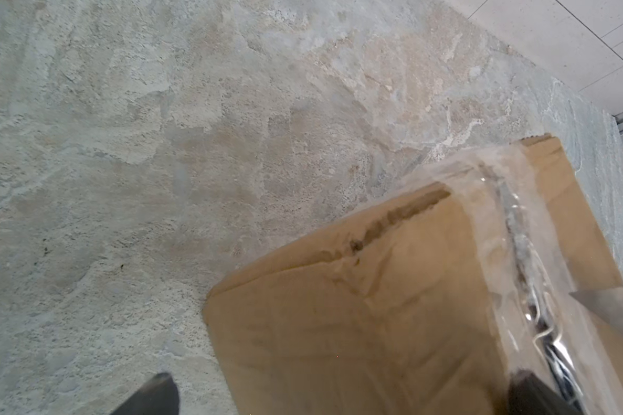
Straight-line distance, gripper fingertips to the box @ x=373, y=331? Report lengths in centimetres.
Approximately 2.8 cm.

